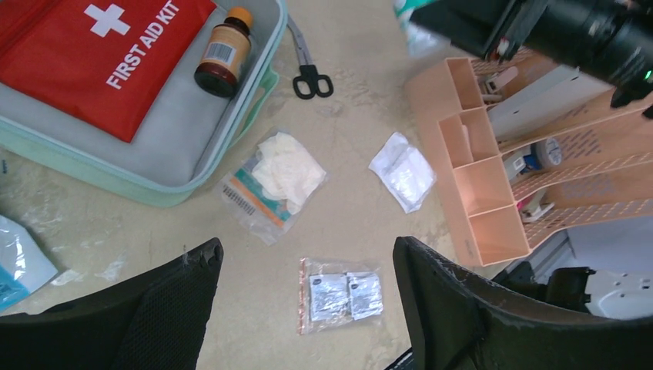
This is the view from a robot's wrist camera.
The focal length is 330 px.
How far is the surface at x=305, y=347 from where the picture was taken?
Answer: About 38.6 centimetres.
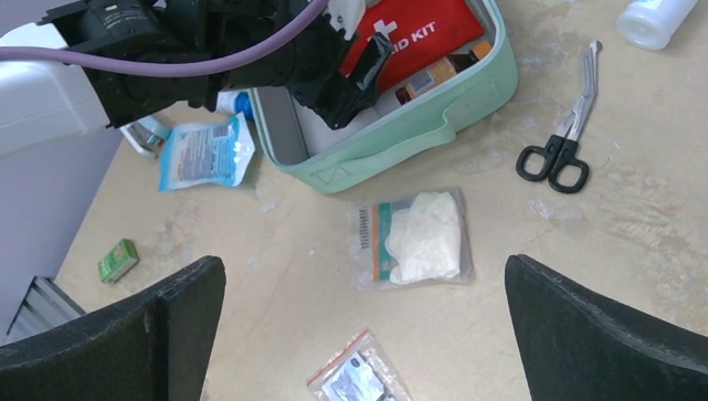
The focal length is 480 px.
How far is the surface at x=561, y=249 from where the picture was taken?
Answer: About 40.7 centimetres.
